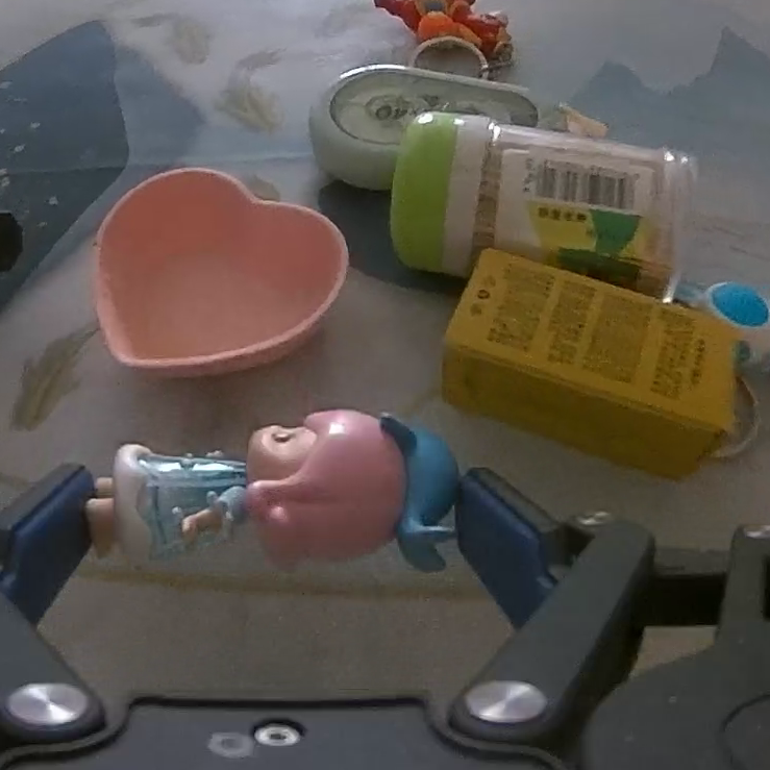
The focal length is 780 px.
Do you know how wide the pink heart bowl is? 70mm
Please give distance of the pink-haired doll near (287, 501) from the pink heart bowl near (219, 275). 100mm
